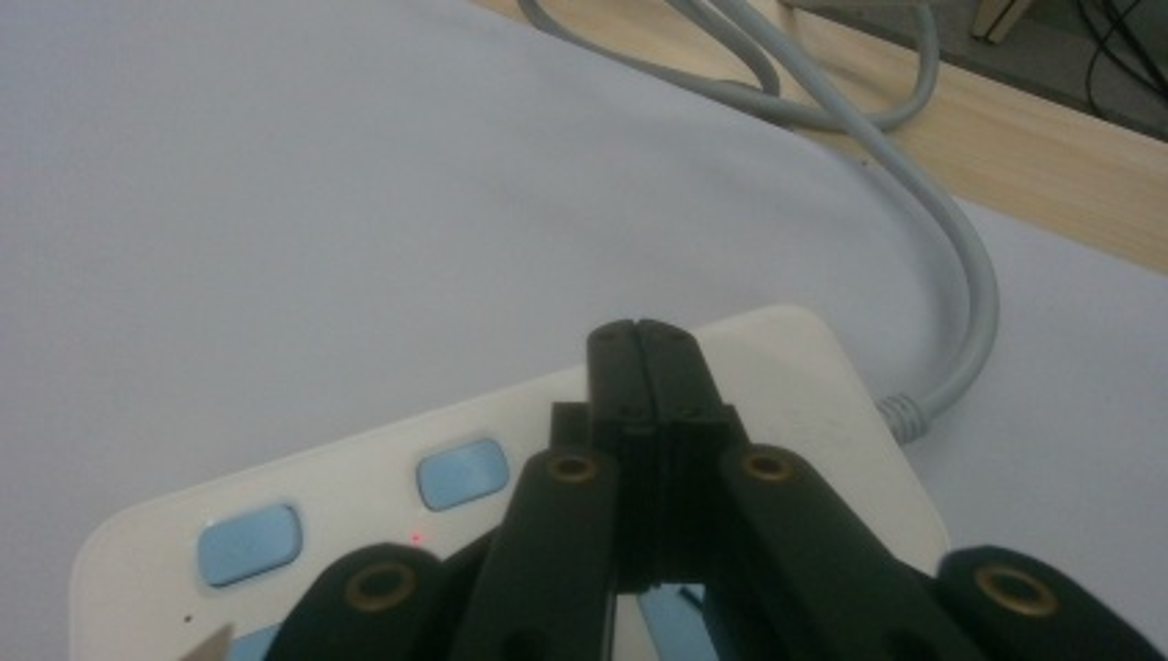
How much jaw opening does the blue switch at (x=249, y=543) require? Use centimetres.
1.2 centimetres.

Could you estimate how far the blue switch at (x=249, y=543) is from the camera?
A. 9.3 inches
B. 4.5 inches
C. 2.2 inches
B

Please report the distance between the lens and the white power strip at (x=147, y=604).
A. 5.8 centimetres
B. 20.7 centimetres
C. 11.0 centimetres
C

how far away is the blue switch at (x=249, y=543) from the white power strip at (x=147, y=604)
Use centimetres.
2.0 centimetres.

